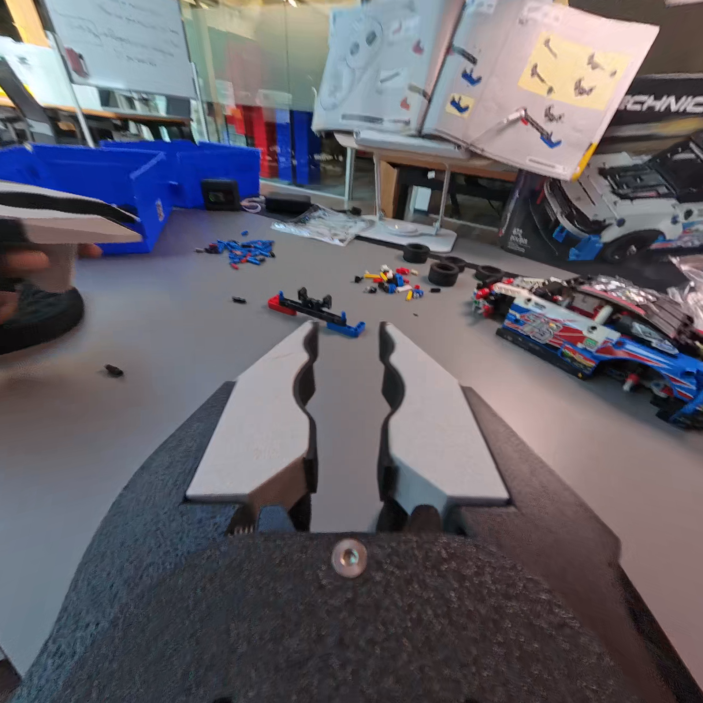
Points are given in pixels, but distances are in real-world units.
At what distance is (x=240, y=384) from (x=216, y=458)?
0.091ft

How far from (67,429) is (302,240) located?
0.450 m

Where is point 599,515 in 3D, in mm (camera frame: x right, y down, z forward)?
(156, 103, 185)

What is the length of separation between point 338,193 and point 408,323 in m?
4.639

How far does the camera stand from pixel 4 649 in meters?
0.120

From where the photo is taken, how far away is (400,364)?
0.339 feet

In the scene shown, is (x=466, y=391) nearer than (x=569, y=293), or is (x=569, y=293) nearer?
(x=466, y=391)

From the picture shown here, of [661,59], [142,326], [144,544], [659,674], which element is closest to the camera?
[144,544]

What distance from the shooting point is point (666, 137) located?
396 millimetres

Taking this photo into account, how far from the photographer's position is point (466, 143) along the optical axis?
0.460m

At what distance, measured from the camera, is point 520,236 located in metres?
0.571

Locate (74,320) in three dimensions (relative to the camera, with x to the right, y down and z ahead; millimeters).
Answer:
(-275, -30, 293)

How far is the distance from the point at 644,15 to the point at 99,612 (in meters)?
0.727

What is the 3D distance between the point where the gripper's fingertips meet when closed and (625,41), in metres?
0.599

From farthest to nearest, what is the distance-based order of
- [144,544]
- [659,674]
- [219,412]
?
[659,674] > [219,412] > [144,544]

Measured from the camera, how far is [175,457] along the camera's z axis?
0.070m

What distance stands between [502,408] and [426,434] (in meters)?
0.209

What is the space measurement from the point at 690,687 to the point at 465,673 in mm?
167

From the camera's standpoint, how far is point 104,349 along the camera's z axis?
270 mm

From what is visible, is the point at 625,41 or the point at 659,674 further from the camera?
the point at 625,41

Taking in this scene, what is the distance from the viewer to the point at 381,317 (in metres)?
0.355

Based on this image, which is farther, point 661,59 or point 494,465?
point 661,59

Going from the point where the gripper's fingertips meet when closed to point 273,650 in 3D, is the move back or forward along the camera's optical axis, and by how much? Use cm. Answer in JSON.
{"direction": "back", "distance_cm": 11.2}

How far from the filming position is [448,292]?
428mm

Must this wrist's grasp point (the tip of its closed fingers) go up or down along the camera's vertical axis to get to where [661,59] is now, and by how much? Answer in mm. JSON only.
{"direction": "up", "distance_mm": 376}

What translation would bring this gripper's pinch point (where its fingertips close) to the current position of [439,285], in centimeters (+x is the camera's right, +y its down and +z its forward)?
(13.2, -8.4, 28.9)

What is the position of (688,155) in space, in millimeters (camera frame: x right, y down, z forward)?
(444, -259, 389)
